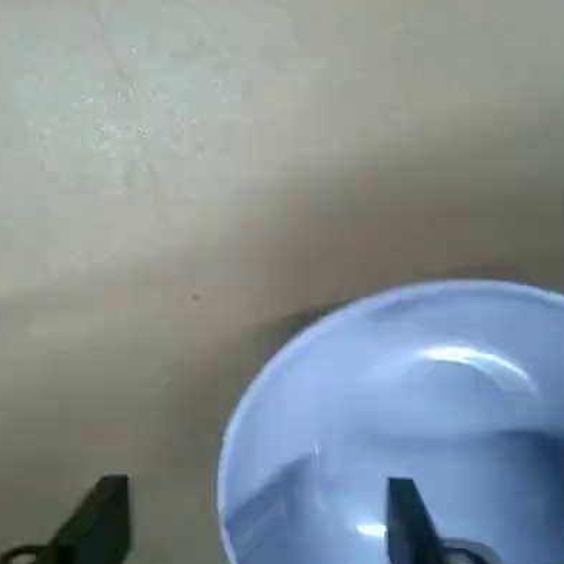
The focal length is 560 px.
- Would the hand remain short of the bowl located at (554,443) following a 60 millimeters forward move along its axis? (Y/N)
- N
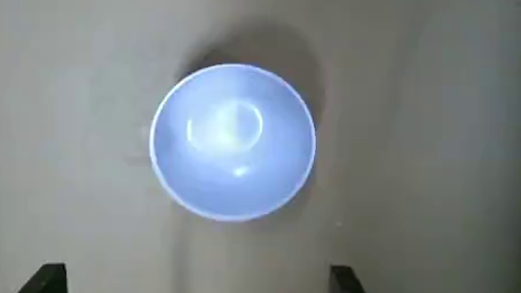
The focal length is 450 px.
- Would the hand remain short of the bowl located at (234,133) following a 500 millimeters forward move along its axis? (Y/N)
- N
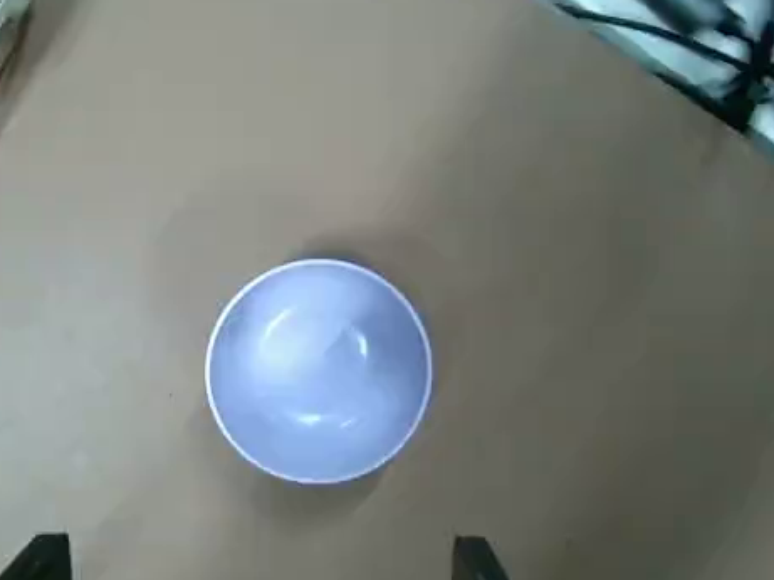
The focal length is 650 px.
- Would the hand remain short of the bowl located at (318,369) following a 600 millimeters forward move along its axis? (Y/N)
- N
